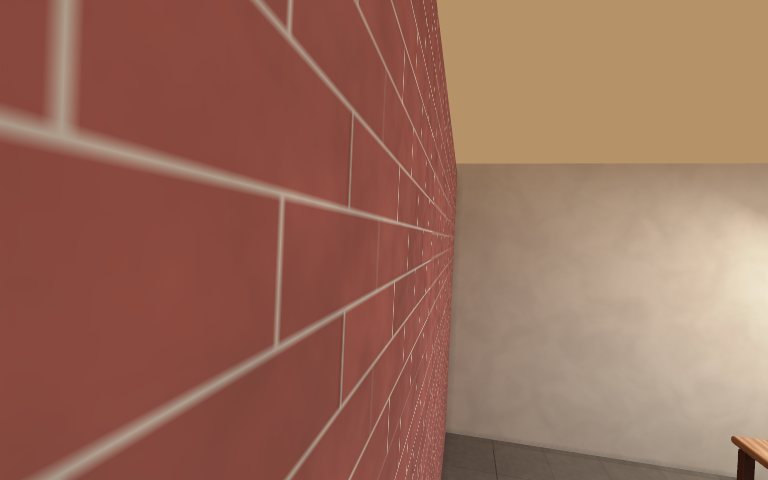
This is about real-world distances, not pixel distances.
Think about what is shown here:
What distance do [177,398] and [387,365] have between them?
425 millimetres

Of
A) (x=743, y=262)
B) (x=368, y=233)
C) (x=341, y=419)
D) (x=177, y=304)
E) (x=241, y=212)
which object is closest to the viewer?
(x=177, y=304)

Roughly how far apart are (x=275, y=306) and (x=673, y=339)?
155.72 inches

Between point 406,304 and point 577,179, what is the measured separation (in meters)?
3.178

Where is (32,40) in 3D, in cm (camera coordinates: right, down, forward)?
(-8.4, -4.8, 8.7)

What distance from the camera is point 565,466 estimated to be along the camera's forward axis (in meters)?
3.084

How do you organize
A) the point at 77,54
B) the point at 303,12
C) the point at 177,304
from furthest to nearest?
the point at 303,12 > the point at 177,304 > the point at 77,54

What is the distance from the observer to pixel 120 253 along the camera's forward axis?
0.368 ft

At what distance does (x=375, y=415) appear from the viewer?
0.472m

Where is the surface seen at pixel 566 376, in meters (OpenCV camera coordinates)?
(1.651, 1.235, 3.314)

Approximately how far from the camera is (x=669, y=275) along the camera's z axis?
313.8cm

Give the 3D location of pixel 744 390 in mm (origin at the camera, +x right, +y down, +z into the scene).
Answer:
(2973, 1241, 3020)

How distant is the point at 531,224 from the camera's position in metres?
3.379

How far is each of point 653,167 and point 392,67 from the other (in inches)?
140.53

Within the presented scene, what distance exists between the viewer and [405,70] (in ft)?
1.877

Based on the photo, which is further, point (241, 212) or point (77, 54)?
point (241, 212)

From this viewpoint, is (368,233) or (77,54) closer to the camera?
(77,54)

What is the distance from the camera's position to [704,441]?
3.082 metres

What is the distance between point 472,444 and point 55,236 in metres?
3.866

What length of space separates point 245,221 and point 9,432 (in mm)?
106

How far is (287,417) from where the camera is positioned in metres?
0.228

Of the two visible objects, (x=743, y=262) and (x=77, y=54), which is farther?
(x=743, y=262)

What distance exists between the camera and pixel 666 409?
314.2 centimetres
